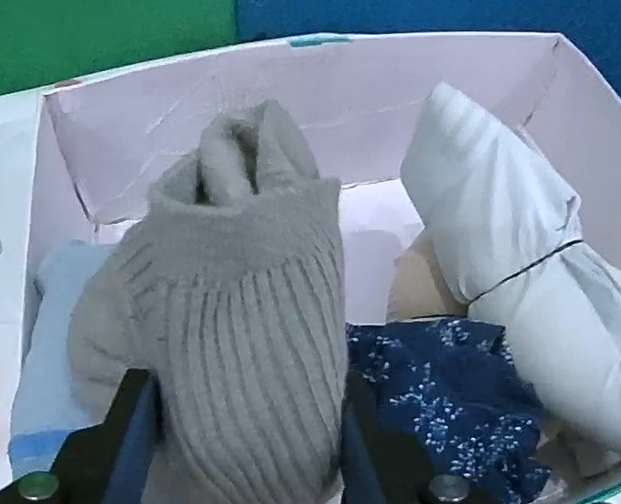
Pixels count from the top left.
please estimate depth for the grey roll at <243, 336>
[mm] Roughly is fine. Say it as you would aloud.
Answer:
One hundred one millimetres.
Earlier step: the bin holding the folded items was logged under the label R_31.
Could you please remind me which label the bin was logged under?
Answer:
The bin was logged under the label R_31.
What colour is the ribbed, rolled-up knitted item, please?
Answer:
The ribbed knitted item is grey.
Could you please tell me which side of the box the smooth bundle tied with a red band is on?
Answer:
It is on the right side of the box, but the band around it is black rather than red.
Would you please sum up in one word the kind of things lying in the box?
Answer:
Fabrics
